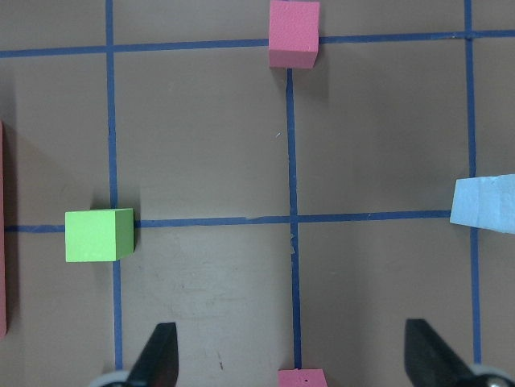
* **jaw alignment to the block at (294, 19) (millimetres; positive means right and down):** (+26, -232)
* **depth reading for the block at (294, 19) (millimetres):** 444
